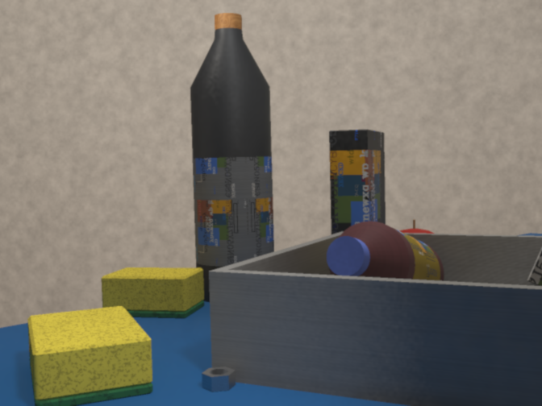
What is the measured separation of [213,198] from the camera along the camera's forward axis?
695 millimetres

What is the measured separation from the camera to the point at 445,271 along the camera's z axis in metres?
0.62

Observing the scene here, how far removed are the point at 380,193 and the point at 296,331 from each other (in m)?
0.35

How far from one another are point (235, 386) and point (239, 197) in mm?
285

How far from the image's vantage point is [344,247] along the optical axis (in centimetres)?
48.6

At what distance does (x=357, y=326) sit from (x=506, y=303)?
0.09 m

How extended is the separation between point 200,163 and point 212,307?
280 mm

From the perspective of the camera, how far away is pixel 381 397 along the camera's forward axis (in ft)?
1.31

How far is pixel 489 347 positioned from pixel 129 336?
0.736 feet

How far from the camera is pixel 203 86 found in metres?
0.69

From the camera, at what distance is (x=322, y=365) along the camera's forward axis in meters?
0.41

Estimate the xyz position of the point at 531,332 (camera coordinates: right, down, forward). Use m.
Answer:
(0.143, 0.071, 0.356)

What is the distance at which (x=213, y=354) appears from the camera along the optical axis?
0.45 m

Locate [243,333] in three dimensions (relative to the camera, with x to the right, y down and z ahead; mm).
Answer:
(-18, 87, 439)

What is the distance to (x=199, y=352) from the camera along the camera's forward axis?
0.52m

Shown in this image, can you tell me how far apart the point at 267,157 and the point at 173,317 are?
0.20 m

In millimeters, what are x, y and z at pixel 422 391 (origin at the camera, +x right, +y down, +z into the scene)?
(90, 112, 386)

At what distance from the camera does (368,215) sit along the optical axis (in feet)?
2.26
